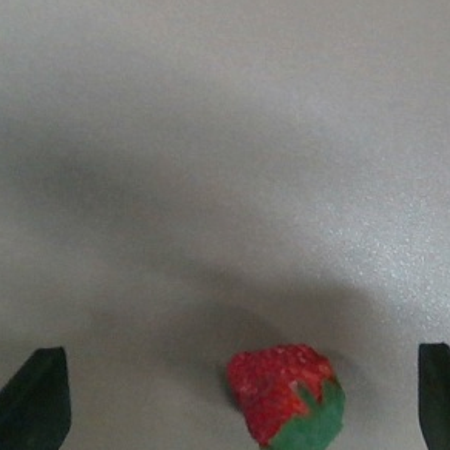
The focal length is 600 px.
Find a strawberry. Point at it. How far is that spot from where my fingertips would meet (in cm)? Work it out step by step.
Where the fingertips would meet: at (245, 361), depth: about 16.4 cm
Strawberry: at (285, 384), depth: about 17.1 cm
Forward = object depth - fingertip depth = 17.1 - 16.4 = 0.7 cm
Right of the fingertips: about 1.1 cm
Down from the fingertips: about 0.9 cm
Straight-line distance = sqrt(forward^2 + right^2 + down^2) = sqrt(0.7^2 + 1.1^2 + 0.9^2) = 1.6 cm
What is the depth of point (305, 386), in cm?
17.1
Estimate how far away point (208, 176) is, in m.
0.198
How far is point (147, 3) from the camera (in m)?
0.202
